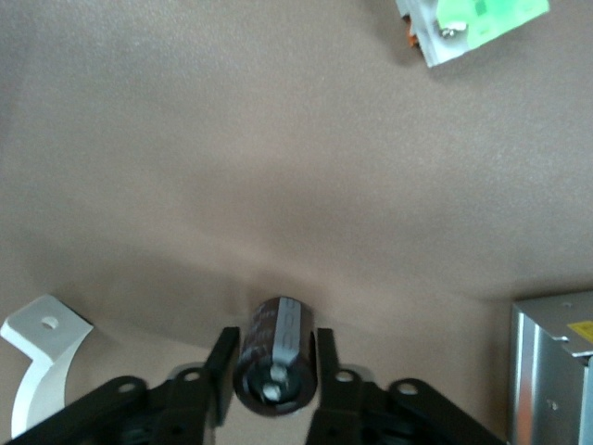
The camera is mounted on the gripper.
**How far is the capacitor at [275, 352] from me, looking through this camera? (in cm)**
12.4 centimetres

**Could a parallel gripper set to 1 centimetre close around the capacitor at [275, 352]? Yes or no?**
no

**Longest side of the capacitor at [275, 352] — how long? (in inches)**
1.8 inches

